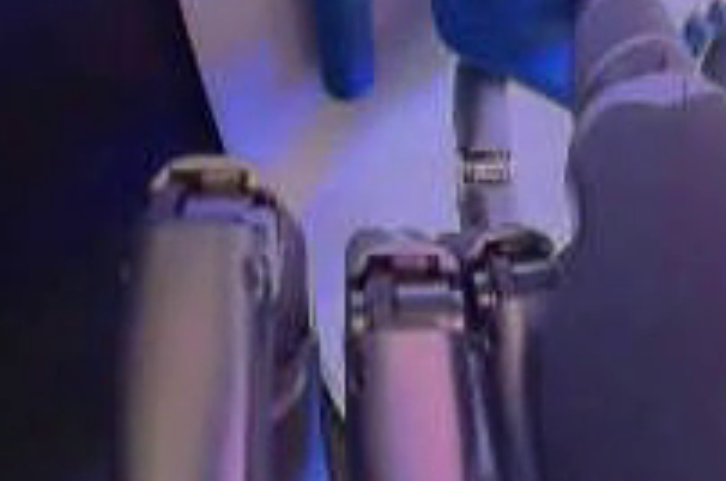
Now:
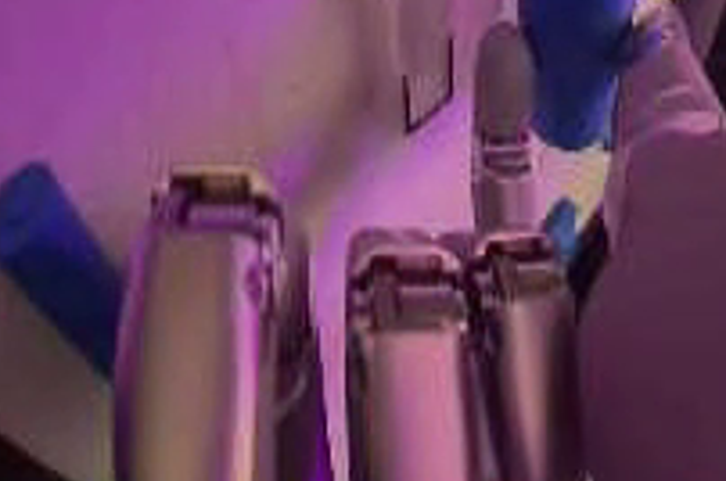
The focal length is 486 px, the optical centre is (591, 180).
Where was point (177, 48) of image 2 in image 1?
out of view
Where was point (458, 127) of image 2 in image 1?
out of view
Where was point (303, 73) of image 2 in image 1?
out of view
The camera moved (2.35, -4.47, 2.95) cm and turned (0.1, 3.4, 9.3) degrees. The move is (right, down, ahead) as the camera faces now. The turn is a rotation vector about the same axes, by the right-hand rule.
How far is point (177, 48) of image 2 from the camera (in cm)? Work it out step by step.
In image 1: out of view, so can't triangulate
Depth by eye ≈ 6.7 cm
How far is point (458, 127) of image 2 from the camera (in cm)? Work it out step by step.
In image 1: out of view, so can't triangulate
Depth by eye ≈ 17.3 cm
